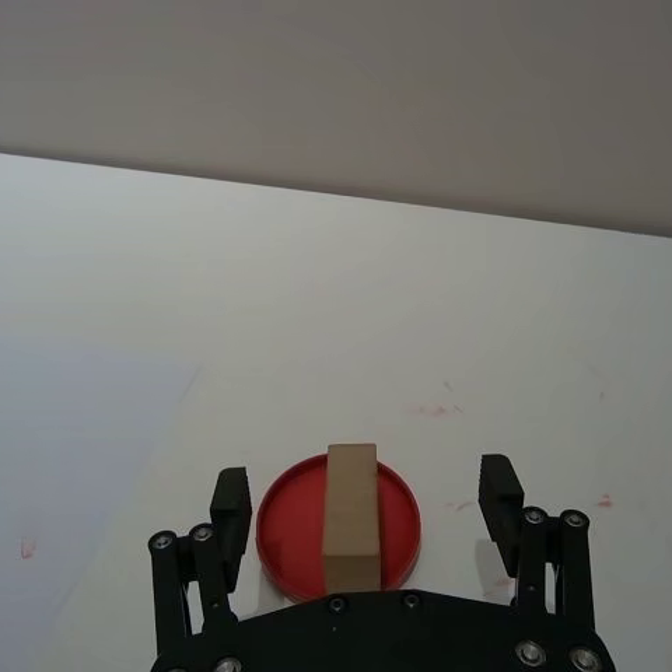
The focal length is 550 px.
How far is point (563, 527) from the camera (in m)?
0.15
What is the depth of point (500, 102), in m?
0.34
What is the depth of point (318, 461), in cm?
23.2
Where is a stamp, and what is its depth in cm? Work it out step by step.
Position in the image: (352, 511)
Endpoints: (325, 518), (378, 518)
Size in the image = 378 - 325 = 53 px
Actual size ≈ 1.7 cm
Depth = focal length * actual size / size in the image = 550 * 1.7 / 53 = 17.6 cm
